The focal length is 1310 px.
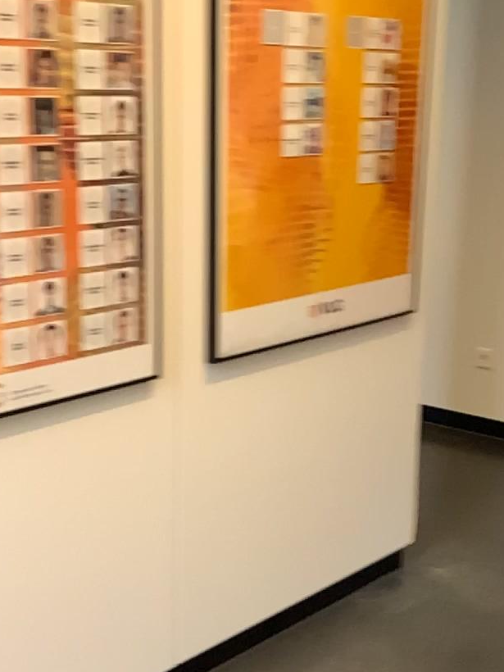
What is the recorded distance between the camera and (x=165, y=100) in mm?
2903

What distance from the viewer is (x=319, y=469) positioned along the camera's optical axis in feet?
12.1

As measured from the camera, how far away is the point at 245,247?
326cm

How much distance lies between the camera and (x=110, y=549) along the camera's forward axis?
3.04 m

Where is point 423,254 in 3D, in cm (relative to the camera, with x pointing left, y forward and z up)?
(-66, 501, 31)

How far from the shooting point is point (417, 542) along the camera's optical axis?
4297 mm

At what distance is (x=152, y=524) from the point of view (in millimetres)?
3145

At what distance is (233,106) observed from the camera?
3131 millimetres

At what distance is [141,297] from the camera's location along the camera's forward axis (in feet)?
9.76

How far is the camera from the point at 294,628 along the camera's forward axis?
11.9ft
